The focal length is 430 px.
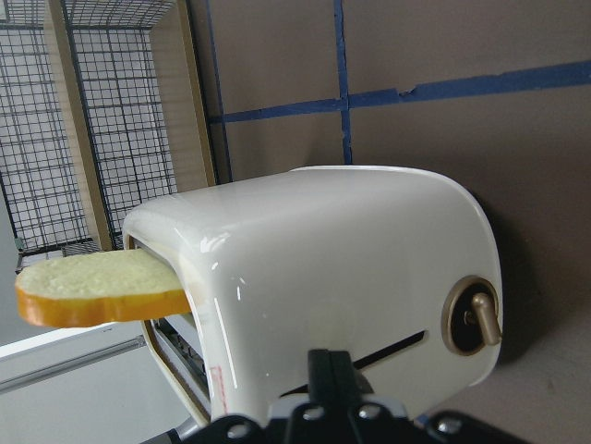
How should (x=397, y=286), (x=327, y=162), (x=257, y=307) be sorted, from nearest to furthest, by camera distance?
(x=257, y=307), (x=397, y=286), (x=327, y=162)

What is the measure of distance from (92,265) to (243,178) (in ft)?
0.933

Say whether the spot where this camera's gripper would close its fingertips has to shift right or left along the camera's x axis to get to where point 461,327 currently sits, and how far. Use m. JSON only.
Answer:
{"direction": "right", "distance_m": 0.066}

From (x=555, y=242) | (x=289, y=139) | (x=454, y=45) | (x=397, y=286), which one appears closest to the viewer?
(x=397, y=286)

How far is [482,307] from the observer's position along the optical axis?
0.203 meters

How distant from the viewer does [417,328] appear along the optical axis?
19.5 cm

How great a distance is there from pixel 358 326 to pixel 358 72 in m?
0.195

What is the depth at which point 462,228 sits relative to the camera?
8.49 inches

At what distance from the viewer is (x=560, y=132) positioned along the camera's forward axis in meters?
0.199

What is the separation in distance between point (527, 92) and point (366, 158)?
5.05 inches

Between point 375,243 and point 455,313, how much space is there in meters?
0.054

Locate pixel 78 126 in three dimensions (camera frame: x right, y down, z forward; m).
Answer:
(-0.268, -0.112, 0.512)

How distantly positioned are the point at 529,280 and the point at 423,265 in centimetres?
7.2

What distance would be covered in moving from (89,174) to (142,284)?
0.363m

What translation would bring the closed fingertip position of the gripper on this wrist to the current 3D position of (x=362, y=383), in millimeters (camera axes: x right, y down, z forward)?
(13, 4, 8)

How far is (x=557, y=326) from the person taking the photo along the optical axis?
0.220m

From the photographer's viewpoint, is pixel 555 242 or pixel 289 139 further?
pixel 289 139

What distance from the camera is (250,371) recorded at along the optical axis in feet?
0.537

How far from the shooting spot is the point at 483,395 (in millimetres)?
272

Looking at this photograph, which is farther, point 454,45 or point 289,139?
point 289,139

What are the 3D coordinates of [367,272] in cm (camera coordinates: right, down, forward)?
(2.9, 2.3, 18.6)

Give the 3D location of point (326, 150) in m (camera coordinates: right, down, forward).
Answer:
(0.021, -0.058, 0.358)

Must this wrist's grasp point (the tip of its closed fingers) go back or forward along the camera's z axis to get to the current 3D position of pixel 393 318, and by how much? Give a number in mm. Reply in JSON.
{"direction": "forward", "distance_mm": 30}

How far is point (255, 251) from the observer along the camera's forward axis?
0.570 ft

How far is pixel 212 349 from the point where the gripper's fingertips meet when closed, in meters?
0.049

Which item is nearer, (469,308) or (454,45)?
(469,308)

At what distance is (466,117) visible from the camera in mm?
239
